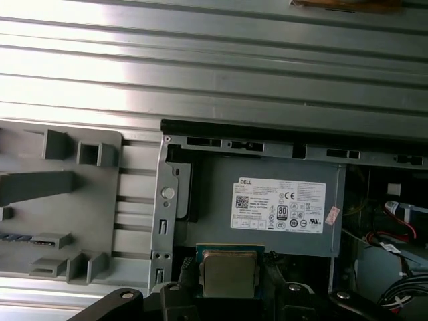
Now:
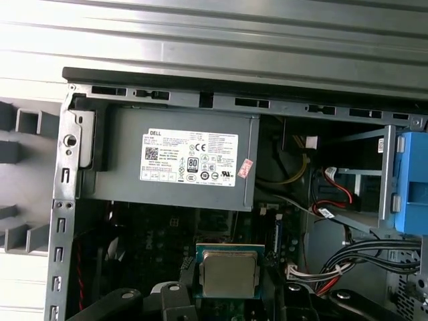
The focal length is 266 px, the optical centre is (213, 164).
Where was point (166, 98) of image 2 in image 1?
[260, 150]
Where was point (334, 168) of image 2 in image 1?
[396, 203]
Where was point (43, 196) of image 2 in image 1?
[97, 225]
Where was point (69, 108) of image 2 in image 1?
[166, 160]
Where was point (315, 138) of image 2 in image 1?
[399, 185]
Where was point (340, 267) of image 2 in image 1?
[400, 299]
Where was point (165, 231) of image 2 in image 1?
hidden
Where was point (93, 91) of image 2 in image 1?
[188, 143]
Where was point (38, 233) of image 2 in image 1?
[95, 263]
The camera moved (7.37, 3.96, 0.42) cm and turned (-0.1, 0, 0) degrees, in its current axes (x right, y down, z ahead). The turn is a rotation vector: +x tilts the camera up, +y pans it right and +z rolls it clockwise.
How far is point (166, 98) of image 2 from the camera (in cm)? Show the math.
Same point in image 1: (260, 150)
Lens distortion: small
With the camera's turn undone = (260, 150) rotated by (0.1, 0, 0) degrees = (260, 150)
Parallax in x = 260 - 166 = 94 px
Pixels from centre = 260 - 213 = 47 px
Depth = (focal length * move right - pixels from centre * move ahead) / parallax = (266 * 7.37 - 47 * 0.42) / 94 = (1960.42 - 19.74) / 94 = 1940.68 / 94 = 20.6 cm
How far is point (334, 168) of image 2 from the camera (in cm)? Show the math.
Same point in image 1: (396, 203)
Lens distortion: small
With the camera's turn undone = (396, 203) rotated by (0.1, 0, 0) degrees = (396, 203)
Parallax in x = 396 - 334 = 62 px
Pixels from centre = 396 - 213 = 183 px
Depth = (focal length * move right - pixels from centre * move ahead) / parallax = (266 * 7.37 - 183 * 0.42) / 62 = (1960.42 - 76.86) / 62 = 1883.56 / 62 = 30.4 cm
